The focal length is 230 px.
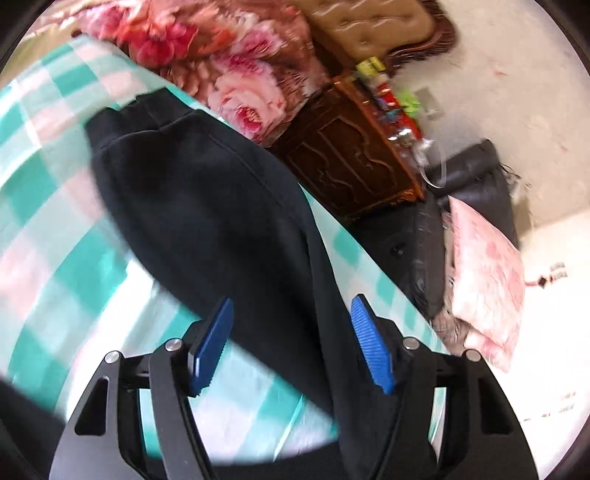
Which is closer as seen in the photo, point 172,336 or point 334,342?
point 172,336

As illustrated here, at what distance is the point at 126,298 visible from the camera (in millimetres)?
155

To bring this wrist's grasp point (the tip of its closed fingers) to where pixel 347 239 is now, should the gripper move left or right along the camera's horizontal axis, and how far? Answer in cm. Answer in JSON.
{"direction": "right", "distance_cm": 8.5}

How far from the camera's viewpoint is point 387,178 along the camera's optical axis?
0.825 meters

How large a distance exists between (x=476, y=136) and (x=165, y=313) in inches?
55.64

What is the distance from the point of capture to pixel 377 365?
2.99 inches

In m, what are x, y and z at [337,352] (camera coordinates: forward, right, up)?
(0.228, 0.047, -0.120)

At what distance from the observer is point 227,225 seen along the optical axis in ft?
0.697

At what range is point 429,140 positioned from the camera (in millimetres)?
837

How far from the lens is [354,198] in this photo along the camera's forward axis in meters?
0.953

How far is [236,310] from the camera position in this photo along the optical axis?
19.4 centimetres

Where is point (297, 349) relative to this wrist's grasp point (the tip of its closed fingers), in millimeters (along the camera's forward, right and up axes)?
(81, 3, -72)

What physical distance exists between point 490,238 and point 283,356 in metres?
0.897

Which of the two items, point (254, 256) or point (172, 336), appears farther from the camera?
point (254, 256)

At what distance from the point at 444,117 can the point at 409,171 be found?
497 millimetres

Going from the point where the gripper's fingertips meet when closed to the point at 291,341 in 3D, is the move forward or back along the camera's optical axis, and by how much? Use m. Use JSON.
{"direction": "forward", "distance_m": 0.081}

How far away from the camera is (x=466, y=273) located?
0.593m

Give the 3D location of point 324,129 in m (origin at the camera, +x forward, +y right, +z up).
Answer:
(0.762, 0.110, 0.414)

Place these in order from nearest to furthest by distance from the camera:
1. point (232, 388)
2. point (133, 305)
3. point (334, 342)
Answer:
point (133, 305) → point (232, 388) → point (334, 342)

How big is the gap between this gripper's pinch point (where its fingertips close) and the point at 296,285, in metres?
0.112

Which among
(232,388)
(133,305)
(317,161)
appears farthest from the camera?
(317,161)

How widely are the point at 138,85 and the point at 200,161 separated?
0.571 feet

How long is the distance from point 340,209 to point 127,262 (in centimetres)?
94.9

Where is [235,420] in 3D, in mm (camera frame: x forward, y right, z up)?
(169, -58, -174)

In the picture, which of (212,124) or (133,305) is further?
(212,124)

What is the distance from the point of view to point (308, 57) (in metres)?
0.627

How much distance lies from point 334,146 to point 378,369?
0.842 metres
